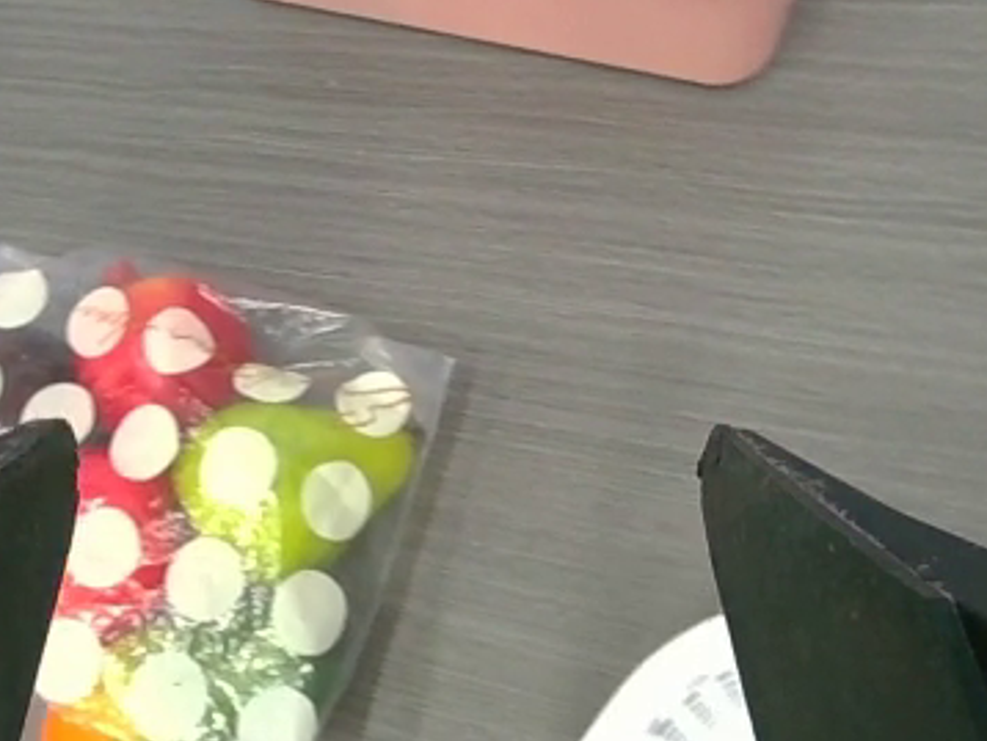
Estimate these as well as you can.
1. What's the range from the camera to the green pear at 318,466? Roughly is fine.
40cm
2. Is the green pear at 318,466 leftward or rightward of the gripper?
left
